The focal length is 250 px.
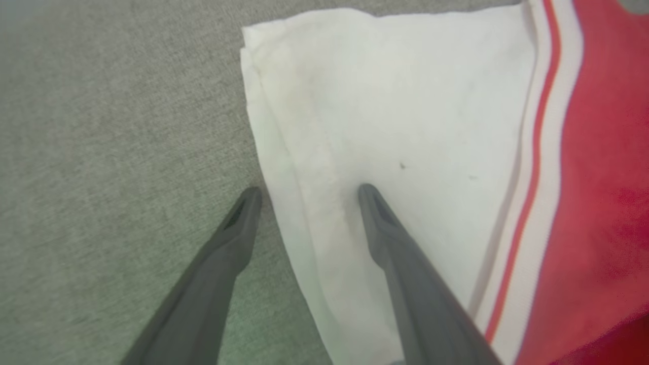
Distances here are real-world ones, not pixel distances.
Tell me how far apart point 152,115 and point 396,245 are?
123mm

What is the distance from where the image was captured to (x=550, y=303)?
0.101m

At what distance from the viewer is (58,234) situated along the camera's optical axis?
111 mm

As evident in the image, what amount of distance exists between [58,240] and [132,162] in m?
0.051

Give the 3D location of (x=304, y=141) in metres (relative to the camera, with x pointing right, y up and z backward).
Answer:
(-0.008, 0.015, -0.112)

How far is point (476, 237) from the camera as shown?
0.353ft

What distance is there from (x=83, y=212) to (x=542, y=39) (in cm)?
24.1

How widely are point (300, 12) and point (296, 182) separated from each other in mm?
86

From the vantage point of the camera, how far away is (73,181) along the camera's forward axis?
11.4 centimetres

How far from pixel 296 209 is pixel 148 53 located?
0.110 meters

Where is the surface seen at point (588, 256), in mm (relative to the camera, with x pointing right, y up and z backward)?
(117, -36, -103)

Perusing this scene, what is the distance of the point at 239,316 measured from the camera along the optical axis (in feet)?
0.349

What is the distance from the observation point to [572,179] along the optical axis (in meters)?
0.107

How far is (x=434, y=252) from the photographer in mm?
112

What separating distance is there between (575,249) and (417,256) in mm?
91

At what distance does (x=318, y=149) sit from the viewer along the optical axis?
4.40 inches

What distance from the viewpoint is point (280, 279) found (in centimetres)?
10.8

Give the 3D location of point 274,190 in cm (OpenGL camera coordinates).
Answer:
(-2.2, -0.7, -10.9)
